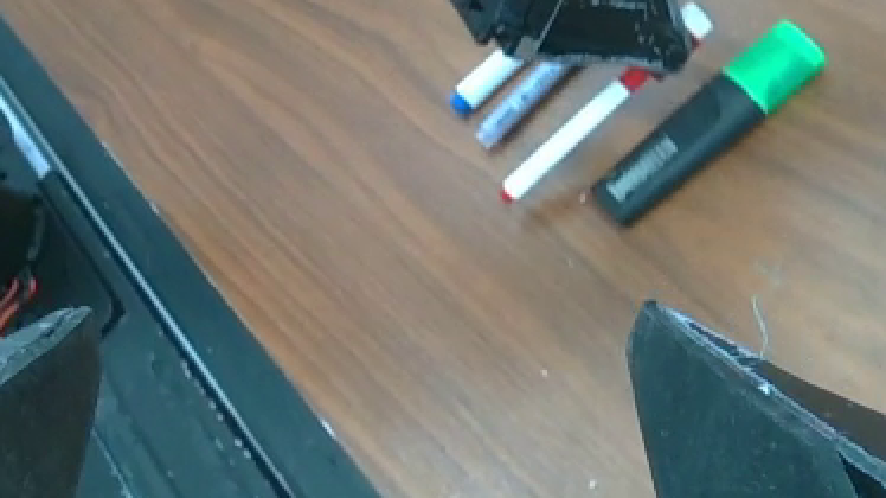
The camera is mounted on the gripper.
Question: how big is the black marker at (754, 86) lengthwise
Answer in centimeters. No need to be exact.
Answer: I make the black marker at (754, 86) about 11 centimeters.

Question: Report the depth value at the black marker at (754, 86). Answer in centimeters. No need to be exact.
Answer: The depth is 37 centimeters.

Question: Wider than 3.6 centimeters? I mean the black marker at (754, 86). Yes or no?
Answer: No

